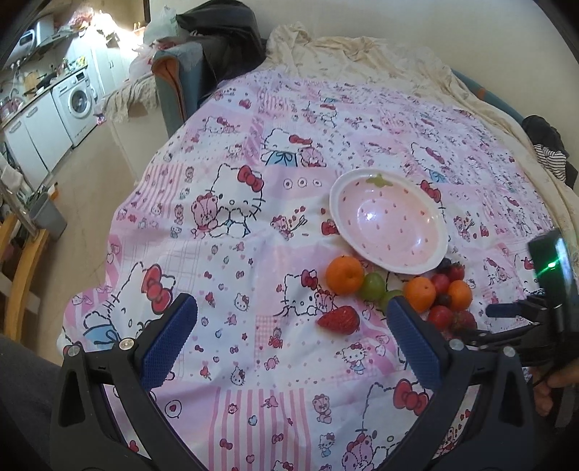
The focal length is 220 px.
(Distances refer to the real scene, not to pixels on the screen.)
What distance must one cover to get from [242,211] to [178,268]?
119 mm

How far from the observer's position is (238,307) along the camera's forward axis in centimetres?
22.1

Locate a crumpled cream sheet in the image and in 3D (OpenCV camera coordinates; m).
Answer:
(362,54), at (0.437, -1.095, 0.998)

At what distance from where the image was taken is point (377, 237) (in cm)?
30.6

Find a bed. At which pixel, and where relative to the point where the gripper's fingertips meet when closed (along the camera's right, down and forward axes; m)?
(325, 120), offset (0.082, -0.300, 0.345)

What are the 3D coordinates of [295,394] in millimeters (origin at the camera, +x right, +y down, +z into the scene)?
(4, 140, 155)

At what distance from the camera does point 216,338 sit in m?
0.19

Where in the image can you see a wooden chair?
(21, 275)

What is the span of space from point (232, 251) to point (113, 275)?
16.5 centimetres

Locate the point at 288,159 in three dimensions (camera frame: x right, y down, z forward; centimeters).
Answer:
(-0.5, -11.9, 34.9)

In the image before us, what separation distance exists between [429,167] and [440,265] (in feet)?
0.81

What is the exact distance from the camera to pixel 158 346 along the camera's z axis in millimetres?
66

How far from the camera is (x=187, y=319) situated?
9.4 cm

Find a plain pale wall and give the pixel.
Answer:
[398, 21]

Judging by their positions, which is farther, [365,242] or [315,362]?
[365,242]

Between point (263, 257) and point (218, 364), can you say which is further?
point (263, 257)

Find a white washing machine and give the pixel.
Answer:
(75,103)

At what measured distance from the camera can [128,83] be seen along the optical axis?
1.593 ft

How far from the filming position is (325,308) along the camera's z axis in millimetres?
233

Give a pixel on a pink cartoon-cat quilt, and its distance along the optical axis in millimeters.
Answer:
(231, 253), 243 millimeters

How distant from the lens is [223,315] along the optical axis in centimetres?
21.2

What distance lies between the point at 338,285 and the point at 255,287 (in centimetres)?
8.9

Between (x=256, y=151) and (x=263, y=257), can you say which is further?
(x=256, y=151)
